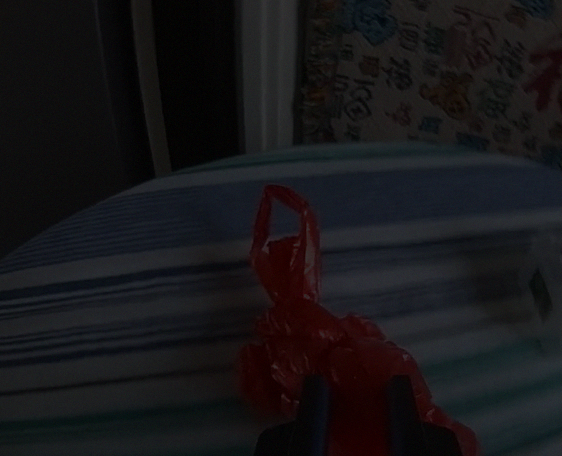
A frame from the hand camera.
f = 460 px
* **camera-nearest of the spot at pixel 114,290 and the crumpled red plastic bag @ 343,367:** crumpled red plastic bag @ 343,367
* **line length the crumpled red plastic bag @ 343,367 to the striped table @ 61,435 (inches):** 4.3
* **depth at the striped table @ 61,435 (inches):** 5.8
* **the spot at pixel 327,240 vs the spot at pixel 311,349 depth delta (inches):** 3.4
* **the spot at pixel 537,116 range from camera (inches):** 17.6
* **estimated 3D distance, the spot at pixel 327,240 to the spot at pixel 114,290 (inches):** 4.1
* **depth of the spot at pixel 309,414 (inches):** 3.8
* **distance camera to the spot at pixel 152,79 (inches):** 18.4
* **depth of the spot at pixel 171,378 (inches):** 6.6
